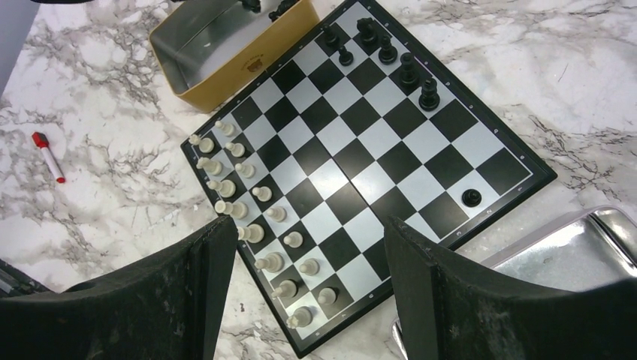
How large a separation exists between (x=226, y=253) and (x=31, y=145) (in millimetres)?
585

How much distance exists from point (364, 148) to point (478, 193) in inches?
4.39

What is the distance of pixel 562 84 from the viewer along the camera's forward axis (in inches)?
11.66

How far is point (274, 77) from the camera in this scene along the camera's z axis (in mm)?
377

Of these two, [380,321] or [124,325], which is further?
[380,321]

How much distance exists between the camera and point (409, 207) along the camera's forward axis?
30.3 centimetres

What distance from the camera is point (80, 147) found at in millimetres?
484

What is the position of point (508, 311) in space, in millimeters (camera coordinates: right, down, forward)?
(29, 20, 50)

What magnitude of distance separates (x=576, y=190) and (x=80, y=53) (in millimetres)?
695

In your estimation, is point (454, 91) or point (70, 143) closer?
point (454, 91)

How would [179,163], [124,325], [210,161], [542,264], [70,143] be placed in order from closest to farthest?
[124,325] → [542,264] → [210,161] → [179,163] → [70,143]

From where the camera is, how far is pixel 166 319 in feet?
0.271

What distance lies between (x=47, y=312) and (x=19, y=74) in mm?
743

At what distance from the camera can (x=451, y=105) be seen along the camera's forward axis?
307 mm

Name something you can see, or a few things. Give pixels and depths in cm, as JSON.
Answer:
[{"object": "board", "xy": [354, 150], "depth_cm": 32.9}, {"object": "tray", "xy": [570, 259], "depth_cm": 26.7}]

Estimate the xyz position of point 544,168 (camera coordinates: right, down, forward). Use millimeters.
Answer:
(190, -12, 274)

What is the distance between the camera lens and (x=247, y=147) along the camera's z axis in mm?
370

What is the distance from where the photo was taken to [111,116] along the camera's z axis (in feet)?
1.558
